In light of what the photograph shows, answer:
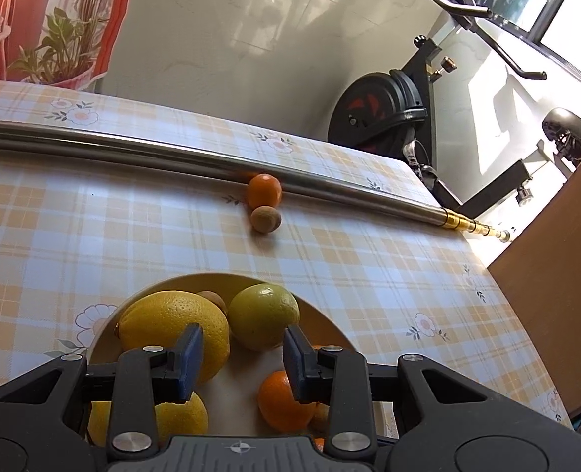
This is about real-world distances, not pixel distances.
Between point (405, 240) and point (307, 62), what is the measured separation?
1.218 metres

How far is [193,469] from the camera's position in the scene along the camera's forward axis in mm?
52

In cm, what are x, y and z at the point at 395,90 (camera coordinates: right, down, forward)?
(38.7, -51.7, 122.9)

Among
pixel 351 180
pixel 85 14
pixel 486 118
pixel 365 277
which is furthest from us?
pixel 486 118

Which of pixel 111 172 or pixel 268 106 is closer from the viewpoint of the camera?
pixel 111 172

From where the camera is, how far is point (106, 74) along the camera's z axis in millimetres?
1164

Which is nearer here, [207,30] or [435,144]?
[435,144]

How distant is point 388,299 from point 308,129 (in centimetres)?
144.1

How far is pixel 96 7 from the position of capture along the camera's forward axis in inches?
30.84

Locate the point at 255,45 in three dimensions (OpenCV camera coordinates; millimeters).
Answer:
(-119, -750, 1324)

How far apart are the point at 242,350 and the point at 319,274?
129 mm

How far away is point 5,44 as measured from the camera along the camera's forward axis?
1.781ft

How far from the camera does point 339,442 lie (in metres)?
0.062

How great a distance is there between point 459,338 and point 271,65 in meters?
1.336

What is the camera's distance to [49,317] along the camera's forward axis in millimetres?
195

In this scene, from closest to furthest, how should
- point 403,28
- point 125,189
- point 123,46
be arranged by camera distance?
point 125,189 < point 123,46 < point 403,28

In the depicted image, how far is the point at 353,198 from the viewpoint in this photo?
45.5 cm

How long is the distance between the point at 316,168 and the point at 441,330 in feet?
0.878

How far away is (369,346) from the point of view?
1.027 ft

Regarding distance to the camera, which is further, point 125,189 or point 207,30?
point 207,30

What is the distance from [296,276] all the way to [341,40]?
4.596ft

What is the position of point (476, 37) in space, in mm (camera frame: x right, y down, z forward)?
(786, -800, 1224)

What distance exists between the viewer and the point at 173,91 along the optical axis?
1336mm
